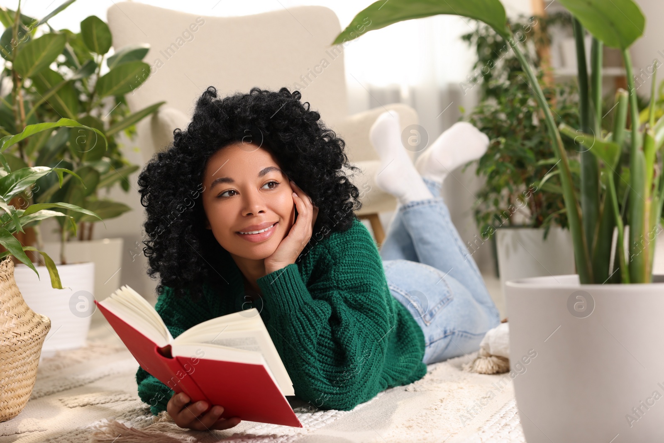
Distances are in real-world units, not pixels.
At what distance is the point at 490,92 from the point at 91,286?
169 cm

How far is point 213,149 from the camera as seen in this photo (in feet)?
2.57

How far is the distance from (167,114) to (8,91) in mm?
1146

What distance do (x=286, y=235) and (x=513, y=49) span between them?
1.41 feet

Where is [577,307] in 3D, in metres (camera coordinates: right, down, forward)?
(0.19, 0.07, 0.43)

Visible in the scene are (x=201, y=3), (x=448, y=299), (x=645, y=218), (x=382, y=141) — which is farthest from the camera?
(x=201, y=3)

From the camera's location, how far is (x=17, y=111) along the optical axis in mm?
1357

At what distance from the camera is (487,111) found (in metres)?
1.74

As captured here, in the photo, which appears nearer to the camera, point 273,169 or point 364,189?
point 273,169

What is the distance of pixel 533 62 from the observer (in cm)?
268

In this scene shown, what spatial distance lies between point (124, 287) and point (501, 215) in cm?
128

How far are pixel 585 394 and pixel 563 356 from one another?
0.11 feet

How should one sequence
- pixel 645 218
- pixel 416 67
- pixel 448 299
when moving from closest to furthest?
pixel 645 218
pixel 448 299
pixel 416 67

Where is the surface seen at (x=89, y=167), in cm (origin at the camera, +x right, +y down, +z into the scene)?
(-60, -13, 133)

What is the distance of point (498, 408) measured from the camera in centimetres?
74

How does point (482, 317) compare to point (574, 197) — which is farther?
point (482, 317)

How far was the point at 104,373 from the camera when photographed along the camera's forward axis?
43.3 inches

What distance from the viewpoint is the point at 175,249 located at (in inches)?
31.5

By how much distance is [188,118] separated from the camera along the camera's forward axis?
4.54 ft

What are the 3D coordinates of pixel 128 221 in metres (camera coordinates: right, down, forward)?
(-0.88, 0.00, 2.36)

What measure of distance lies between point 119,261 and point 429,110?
5.45 ft

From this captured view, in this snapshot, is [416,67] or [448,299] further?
[416,67]

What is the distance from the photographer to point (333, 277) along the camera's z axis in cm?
78
